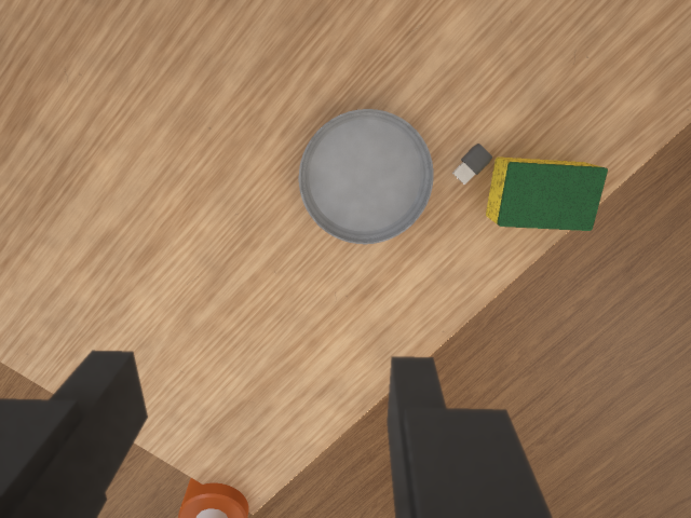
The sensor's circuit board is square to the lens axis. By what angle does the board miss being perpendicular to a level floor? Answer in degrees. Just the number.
70
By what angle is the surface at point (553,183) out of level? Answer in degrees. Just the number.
0
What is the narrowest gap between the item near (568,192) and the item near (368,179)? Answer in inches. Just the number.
2.6
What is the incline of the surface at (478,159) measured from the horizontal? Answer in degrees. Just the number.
1
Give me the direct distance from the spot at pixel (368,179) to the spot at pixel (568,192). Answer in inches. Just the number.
7.7
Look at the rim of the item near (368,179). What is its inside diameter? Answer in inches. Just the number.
5.2
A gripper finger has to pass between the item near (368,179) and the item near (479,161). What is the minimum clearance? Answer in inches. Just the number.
0.9
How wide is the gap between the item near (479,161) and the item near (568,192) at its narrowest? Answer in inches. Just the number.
0.2
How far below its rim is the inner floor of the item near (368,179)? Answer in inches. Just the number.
0.5
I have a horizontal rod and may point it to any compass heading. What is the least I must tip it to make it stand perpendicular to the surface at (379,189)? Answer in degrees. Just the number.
90
